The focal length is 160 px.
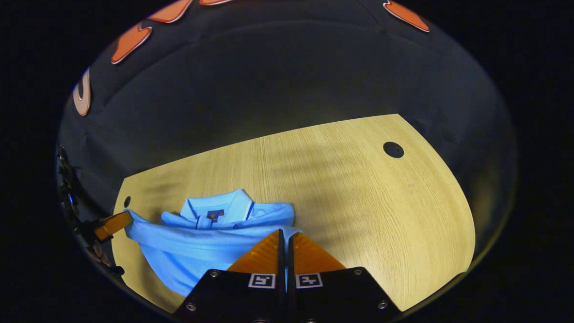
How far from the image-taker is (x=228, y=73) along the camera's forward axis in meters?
0.211

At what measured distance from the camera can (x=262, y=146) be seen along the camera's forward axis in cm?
36.9

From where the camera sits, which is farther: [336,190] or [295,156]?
[295,156]

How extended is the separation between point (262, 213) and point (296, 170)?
11.6 cm

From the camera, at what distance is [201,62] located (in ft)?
0.573

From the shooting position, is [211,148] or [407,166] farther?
[211,148]

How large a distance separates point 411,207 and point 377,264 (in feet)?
0.413

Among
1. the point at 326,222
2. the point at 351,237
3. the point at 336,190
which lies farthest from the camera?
the point at 336,190

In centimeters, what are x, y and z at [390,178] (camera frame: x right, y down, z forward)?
(20.0, 3.5, 25.1)

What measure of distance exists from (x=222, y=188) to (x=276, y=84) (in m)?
0.257

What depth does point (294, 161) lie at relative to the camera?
0.320 m

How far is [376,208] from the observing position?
21.6 centimetres

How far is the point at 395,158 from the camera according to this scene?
0.281 metres

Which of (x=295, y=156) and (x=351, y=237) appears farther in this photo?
(x=295, y=156)

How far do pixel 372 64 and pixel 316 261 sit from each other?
0.362 metres

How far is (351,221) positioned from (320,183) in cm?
9.6

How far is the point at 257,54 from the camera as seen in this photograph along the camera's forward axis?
7.49 inches

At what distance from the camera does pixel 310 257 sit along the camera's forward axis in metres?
0.090

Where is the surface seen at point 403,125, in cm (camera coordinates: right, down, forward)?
(33.8, -11.9, 34.8)

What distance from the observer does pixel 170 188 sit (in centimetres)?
31.8

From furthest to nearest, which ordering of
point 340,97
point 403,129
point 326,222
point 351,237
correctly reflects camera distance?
point 403,129, point 340,97, point 326,222, point 351,237

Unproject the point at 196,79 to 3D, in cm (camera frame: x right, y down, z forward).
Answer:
(-15.6, -16.4, 20.1)

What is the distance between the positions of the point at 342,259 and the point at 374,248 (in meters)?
0.052
